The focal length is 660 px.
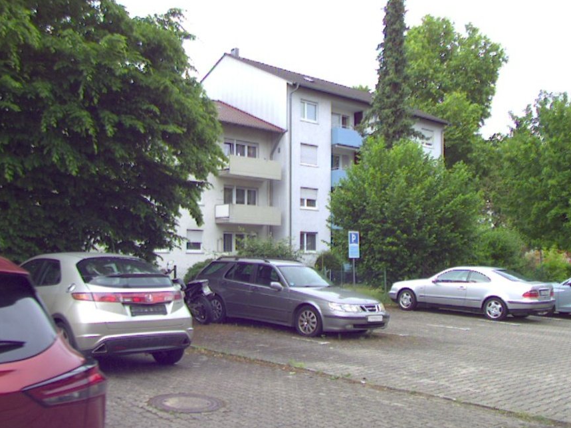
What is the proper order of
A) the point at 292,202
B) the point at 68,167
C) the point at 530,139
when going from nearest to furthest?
the point at 68,167 → the point at 530,139 → the point at 292,202

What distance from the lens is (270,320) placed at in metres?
13.5

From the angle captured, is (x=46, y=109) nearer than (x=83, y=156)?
Yes

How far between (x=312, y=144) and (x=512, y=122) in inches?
474

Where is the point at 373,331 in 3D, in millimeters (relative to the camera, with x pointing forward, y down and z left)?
(13246, 2265, -1724)

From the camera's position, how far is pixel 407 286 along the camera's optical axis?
2020 cm

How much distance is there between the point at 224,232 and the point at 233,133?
5.92m

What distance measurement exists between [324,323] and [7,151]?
21.5 ft

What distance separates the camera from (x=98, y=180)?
43.5 feet

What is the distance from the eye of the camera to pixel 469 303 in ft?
61.0

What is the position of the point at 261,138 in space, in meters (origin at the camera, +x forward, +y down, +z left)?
(42.61, -4.63, 1.63)

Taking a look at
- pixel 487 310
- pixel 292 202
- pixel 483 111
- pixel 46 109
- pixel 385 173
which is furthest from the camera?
pixel 483 111

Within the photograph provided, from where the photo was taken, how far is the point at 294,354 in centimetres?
1031

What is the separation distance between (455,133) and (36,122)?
61253mm

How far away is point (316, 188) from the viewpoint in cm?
4411

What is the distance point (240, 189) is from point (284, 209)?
2969 millimetres

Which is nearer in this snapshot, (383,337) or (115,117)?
(115,117)

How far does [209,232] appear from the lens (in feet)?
128

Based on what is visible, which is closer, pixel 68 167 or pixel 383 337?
pixel 383 337

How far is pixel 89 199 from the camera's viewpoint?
13.5 m

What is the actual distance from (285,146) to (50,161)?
31.0 meters

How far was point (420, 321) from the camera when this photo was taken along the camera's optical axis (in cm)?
1669

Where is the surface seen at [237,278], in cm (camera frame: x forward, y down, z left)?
(1438, 135, 107)
